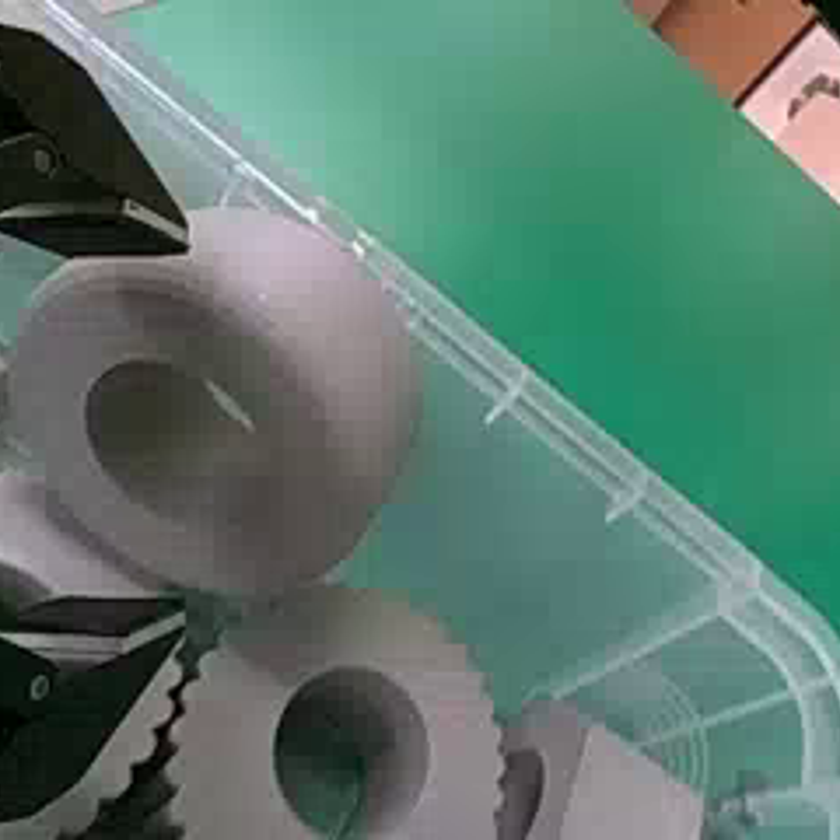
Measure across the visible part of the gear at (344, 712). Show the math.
True span ≈ 9.5 cm
Edges: (187, 712), (491, 712)
Apparent span = 491 - 187 = 304 px
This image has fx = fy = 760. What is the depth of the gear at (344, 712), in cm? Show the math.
Depth = focal length · true span / apparent span = 760 · 9.5 / 304 = 23.8 cm
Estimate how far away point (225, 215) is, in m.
0.19
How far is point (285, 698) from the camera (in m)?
0.22
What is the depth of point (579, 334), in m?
0.54
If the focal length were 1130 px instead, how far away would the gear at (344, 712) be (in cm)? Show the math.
Depth = focal length · true span / apparent span = 1130 · 9.5 / 304 = 35.3 cm
